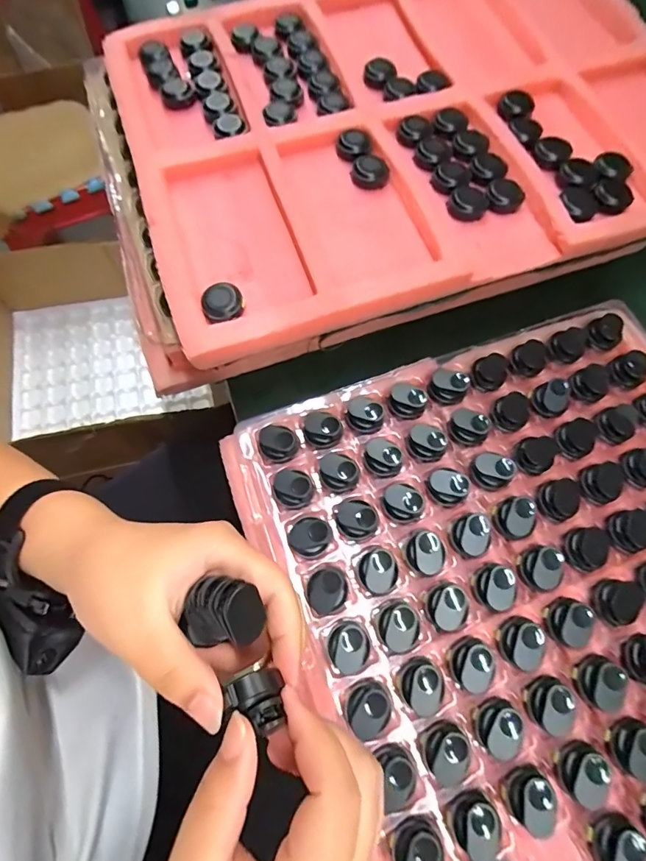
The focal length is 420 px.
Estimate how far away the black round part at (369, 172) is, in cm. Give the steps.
Opposite edges: (350, 173), (389, 173)
Actual size ≈ 3.3 cm
Apparent size = 389 − 350 = 39 px
Depth = focal length × actual size / apparent size = 420 × 3.3 / 39 = 35.5 cm
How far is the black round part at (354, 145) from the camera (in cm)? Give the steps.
Opposite edges: (336, 146), (371, 146)
Actual size ≈ 3.1 cm
Apparent size = 371 − 336 = 35 px
Depth = focal length × actual size / apparent size = 420 × 3.1 / 35 = 37.2 cm
